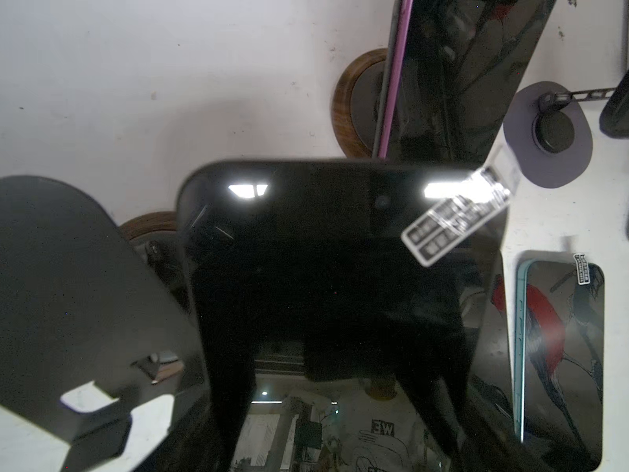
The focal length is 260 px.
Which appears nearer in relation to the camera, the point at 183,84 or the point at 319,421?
the point at 319,421

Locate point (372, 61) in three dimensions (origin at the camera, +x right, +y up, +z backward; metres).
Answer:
(0.042, 0.117, -0.184)

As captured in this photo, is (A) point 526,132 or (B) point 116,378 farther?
(A) point 526,132

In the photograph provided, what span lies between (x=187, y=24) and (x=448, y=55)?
17.2 centimetres

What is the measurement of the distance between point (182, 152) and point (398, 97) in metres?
0.138

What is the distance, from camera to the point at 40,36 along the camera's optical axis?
0.581 ft

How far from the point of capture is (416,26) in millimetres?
105

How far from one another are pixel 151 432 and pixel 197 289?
16.0 centimetres

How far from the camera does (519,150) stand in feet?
0.656

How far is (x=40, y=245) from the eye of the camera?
78mm

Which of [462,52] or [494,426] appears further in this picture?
[462,52]

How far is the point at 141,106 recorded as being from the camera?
0.180 m

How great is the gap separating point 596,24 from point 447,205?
0.326m

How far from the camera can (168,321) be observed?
0.331 feet

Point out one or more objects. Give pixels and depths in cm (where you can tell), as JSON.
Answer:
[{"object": "black phone", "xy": [330, 286]}, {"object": "black stand", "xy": [44, 286], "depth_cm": 8.4}]

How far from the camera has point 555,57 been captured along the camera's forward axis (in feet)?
0.680

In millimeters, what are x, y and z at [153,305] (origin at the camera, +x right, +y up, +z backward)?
(-54, -22, -95)

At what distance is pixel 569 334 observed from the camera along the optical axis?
18.7cm
